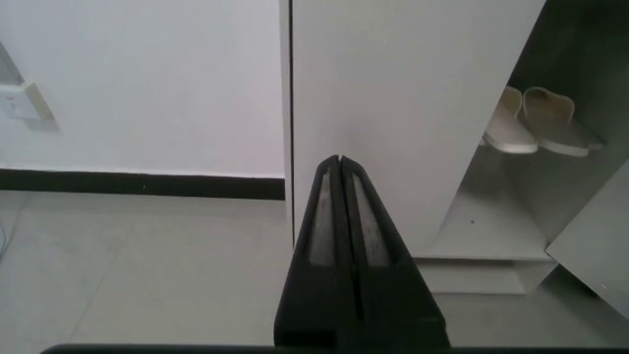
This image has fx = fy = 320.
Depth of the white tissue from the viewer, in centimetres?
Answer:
This photo doesn't show any white tissue.
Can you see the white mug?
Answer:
no
